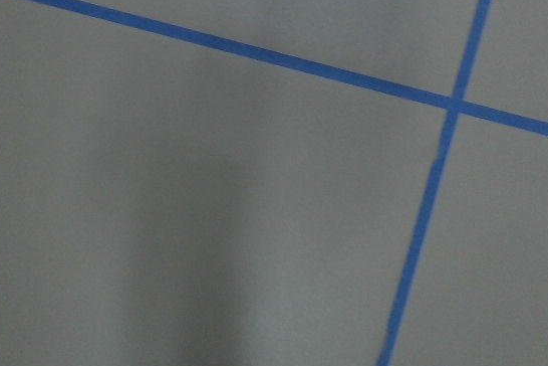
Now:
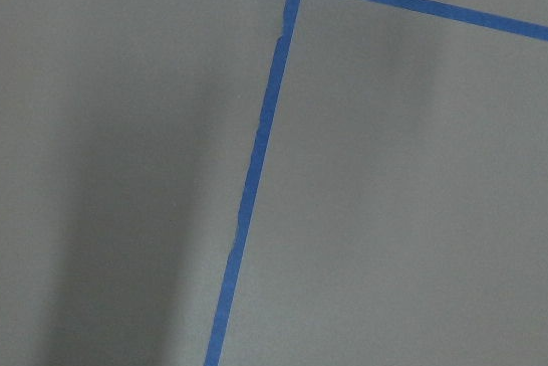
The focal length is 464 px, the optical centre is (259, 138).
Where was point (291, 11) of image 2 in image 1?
[447, 135]
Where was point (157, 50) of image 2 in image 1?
[320, 167]
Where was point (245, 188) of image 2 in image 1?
[397, 299]
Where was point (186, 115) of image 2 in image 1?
[345, 227]
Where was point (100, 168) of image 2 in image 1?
[265, 273]
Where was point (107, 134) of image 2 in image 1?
[272, 242]
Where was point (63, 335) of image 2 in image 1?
out of view
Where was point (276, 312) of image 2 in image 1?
out of view
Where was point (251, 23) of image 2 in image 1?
[409, 145]
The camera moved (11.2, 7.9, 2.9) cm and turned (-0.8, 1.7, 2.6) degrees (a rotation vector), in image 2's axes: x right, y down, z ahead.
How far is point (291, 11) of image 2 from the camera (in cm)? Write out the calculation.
In image 1: (447, 135)
Lens distortion: small
Corrected for the turn = (447, 135) rotated by (0.8, -1.7, -2.6) degrees = (431, 120)
Disparity in x = 431 - 291 = 140 px
Pixels from centre = 431 - 259 = 172 px
Depth = (focal length · move right - pixels from centre · move ahead) / disparity = (464 · 11.2 - 172 · 2.9) / 140 = (5196.8 - 498.8) / 140 = 4698 / 140 = 33.6 cm
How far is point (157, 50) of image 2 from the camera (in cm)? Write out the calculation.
In image 1: (320, 167)
Lens distortion: small
Corrected for the turn = (320, 167) rotated by (0.8, -1.7, -2.6) degrees = (307, 158)
Disparity in x = 307 - 157 = 150 px
Pixels from centre = 307 - 259 = 48 px
Depth = (focal length · move right - pixels from centre · move ahead) / disparity = (464 · 11.2 - 48 · 2.9) / 150 = (5196.8 - 139.2) / 150 = 5057.6 / 150 = 33.7 cm
